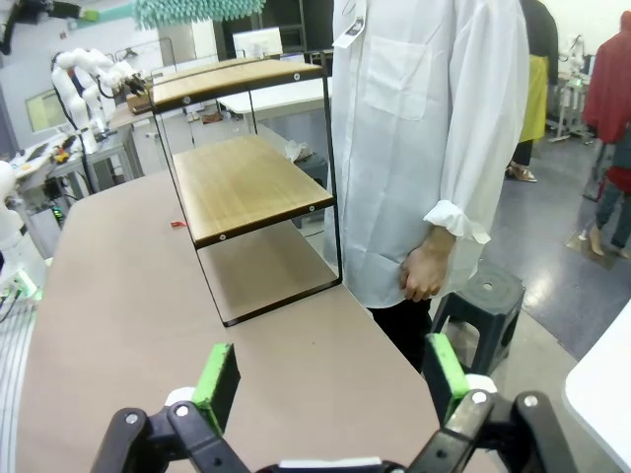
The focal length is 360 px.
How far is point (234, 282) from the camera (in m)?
0.616
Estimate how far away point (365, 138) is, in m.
0.633
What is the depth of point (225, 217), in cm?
47.8
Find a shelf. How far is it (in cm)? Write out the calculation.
Position in the image: (243, 182)
Opposite edges: (181, 203), (295, 165)
Size in the image = sqrt((295 - 181)**2 + (203 - 165)**2) = 120 px
Real size ~ 20.0 cm
Distance from the camera = focal length * real size / size in the image = 360 * 20.0 / 120 = 60.0 cm
